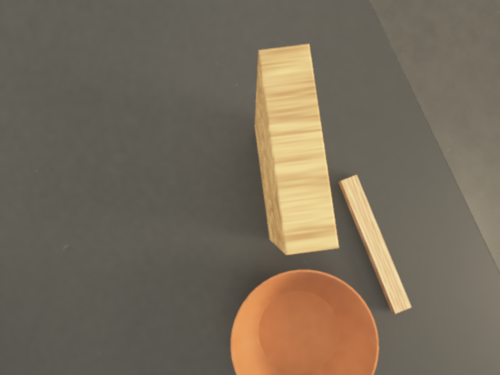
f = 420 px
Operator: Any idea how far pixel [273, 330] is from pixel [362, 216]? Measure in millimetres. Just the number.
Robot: 146
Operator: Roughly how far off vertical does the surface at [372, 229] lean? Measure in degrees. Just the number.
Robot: 90
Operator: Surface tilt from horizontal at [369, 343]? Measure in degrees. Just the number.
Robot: 69
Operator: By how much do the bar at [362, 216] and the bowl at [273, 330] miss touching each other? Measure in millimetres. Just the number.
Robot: 40
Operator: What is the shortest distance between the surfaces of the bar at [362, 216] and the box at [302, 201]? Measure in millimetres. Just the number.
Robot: 49
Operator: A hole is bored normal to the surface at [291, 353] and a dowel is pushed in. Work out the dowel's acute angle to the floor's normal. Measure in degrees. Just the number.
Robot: 0
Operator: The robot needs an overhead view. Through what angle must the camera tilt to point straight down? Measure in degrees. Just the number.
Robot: 5
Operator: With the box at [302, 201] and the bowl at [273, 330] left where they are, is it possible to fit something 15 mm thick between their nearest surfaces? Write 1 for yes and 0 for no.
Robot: 1
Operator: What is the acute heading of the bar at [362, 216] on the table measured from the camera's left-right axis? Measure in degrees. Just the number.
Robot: 69
